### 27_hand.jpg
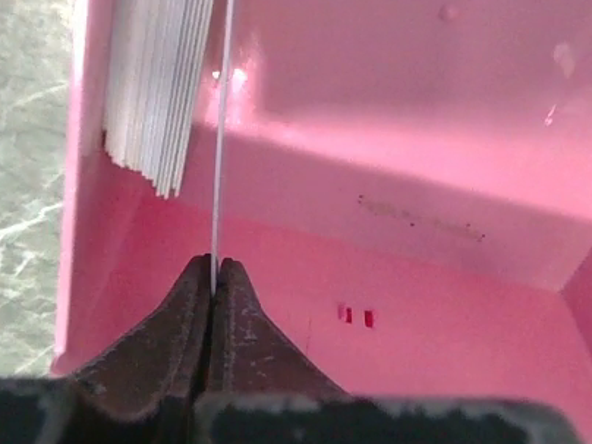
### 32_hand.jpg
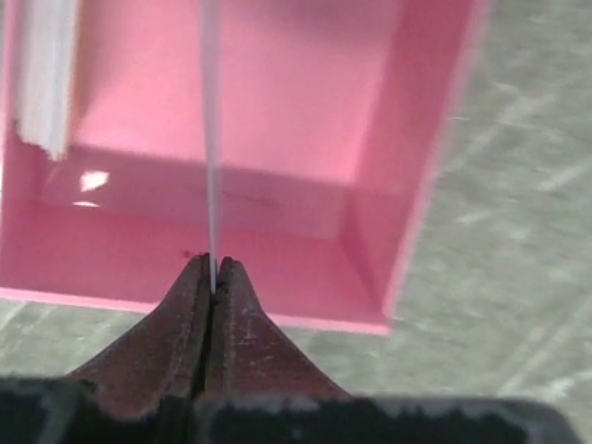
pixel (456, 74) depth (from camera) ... 22.3 centimeters
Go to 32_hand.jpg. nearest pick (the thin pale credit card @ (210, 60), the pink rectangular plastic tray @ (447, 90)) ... The pink rectangular plastic tray
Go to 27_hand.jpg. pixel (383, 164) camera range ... 19.0 centimeters
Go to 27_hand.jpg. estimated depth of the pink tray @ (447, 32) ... 16.7 centimeters
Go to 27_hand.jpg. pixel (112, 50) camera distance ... 12.6 centimeters
